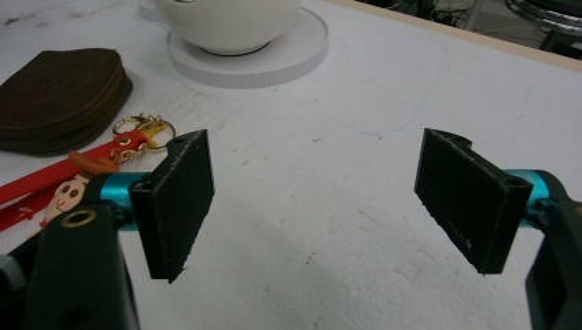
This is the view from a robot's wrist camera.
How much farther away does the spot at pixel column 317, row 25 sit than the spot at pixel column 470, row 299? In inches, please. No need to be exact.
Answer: approx. 7 inches
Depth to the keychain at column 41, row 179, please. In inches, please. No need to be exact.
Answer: approx. 7 inches
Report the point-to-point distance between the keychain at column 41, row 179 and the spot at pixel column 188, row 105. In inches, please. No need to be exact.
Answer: approx. 4 inches
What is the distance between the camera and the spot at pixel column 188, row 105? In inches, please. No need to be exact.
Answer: approx. 10 inches
